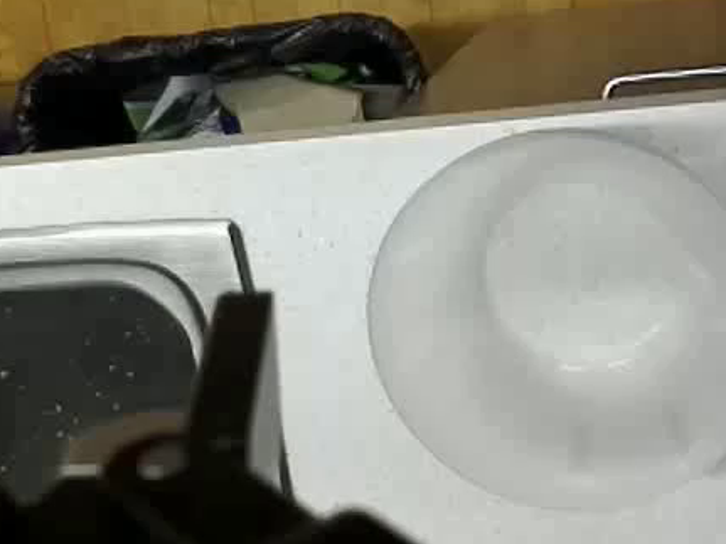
Operator: From the camera's point of view, which is nearer: the bowl near (467, 396) or the point at (416, 108)?
Robot: the bowl near (467, 396)
Operator: How far off is the bowl near (467, 396) from the point at (651, 447), in centimetres?
Robot: 10.4 centimeters
Operator: How far apart are the point at (482, 347) and the point at (283, 91) in real space, point to point, in centimetres?
Robot: 57.3 centimeters
Operator: The point at (63, 373) is how far from the camera, in centimetres?
Robot: 83.8 centimeters
Operator: Tell me if the point at (283, 91) is beyond 280 centimeters from the camera. Yes or no?
Robot: no
Operator: From where this photo was taken, how far away is the point at (7, 396), in centimetres?
Robot: 85.9 centimeters
Operator: How far from the camera would you say the point at (482, 347) is, in centimetres?
Robot: 70.7 centimeters
